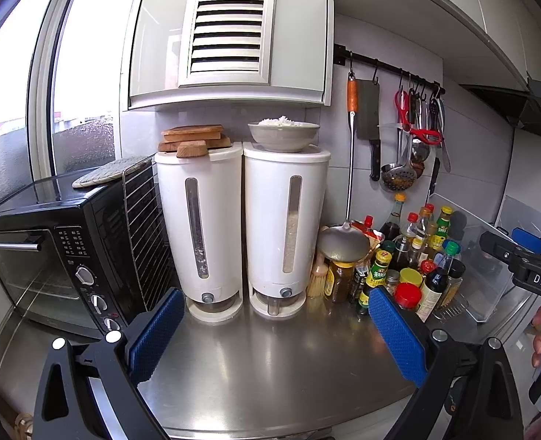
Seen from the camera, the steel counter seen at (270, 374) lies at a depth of 15.1 in.
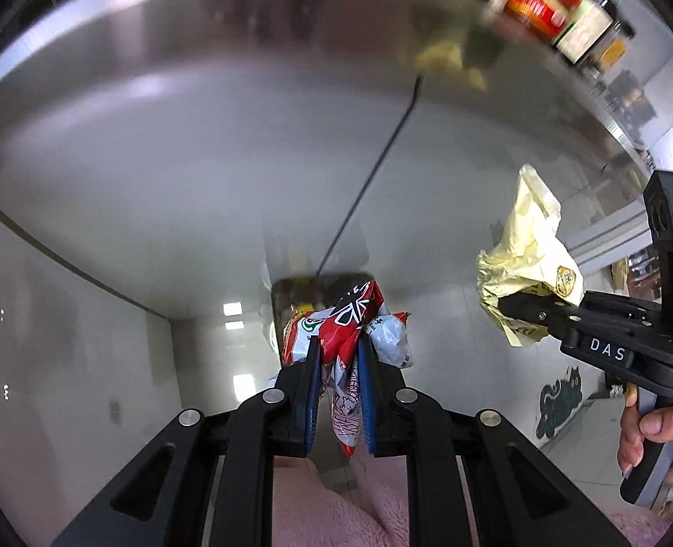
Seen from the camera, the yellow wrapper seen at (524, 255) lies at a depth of 5.3 in.
